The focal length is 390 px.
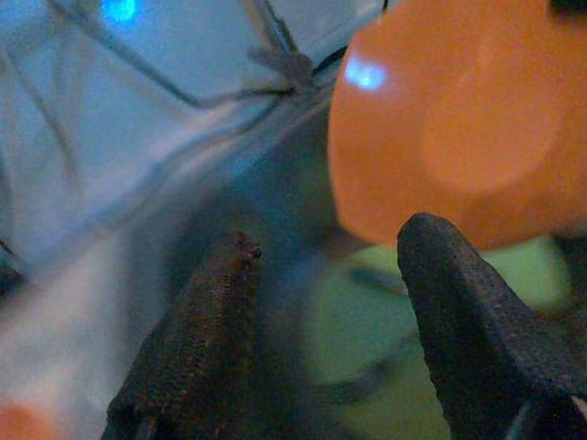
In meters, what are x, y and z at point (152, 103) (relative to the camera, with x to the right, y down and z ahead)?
(-0.163, -0.134, 0.446)

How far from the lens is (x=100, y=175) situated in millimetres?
455

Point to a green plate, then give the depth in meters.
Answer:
[374,375], 0.342 meters

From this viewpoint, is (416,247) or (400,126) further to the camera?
(400,126)

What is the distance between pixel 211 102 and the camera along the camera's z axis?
0.47 meters

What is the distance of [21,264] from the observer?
0.45m

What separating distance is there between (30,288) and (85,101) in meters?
0.22

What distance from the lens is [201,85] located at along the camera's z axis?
1.508ft

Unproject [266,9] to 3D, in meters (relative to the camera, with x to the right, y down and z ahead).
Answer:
(-0.029, -0.232, 0.422)

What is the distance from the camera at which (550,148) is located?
24.1 centimetres

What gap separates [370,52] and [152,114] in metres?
0.27

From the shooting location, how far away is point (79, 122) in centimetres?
42.4

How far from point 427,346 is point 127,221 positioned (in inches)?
16.93

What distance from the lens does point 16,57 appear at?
374mm

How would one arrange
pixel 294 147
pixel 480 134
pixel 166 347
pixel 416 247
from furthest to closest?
pixel 294 147
pixel 480 134
pixel 416 247
pixel 166 347

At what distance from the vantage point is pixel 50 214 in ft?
1.47

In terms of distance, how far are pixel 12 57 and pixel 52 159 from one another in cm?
10.6

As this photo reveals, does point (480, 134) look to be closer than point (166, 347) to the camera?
No
